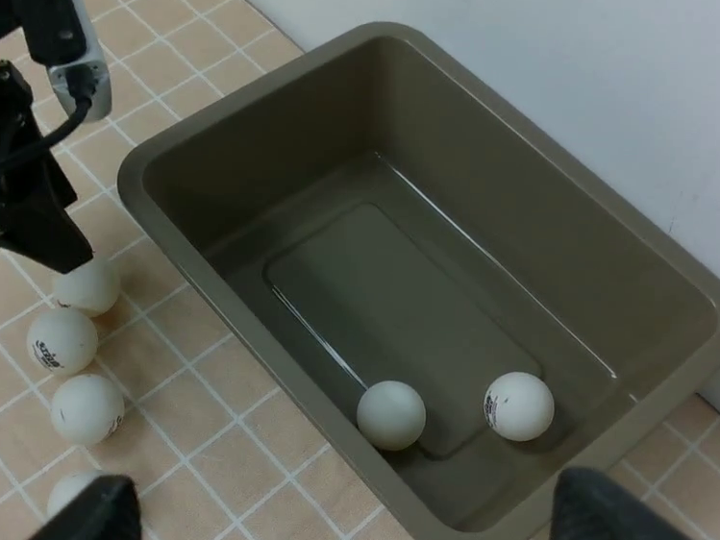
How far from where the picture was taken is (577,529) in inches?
4.23

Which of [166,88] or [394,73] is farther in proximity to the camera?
[166,88]

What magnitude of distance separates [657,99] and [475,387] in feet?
0.639

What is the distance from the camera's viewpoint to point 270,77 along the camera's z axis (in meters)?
0.547

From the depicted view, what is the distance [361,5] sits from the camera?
2.019 ft

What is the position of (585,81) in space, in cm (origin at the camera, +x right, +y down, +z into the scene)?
(12.5, -10.5, 49.7)

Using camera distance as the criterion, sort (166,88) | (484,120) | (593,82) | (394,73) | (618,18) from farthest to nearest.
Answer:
(166,88) > (394,73) > (484,120) > (593,82) > (618,18)

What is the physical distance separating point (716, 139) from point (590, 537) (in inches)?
15.42

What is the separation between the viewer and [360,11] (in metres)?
0.621

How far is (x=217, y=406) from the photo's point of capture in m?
0.517

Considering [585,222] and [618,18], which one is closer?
[618,18]

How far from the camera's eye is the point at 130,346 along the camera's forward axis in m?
0.533

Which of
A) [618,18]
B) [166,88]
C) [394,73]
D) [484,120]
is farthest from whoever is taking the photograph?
[166,88]

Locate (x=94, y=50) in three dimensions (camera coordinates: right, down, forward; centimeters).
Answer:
(-12.5, -10.3, 41.1)

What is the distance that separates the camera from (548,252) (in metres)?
0.555

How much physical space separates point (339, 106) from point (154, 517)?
291 millimetres

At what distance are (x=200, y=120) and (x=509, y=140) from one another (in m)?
0.188

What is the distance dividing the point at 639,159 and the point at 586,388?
0.472 feet

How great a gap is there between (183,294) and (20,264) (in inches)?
4.22

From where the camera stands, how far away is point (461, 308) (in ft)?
1.865

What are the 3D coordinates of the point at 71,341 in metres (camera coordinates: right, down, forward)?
(-0.166, 0.041, 0.493)

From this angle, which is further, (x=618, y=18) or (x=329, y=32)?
(x=329, y=32)

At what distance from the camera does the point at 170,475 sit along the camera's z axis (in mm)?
491
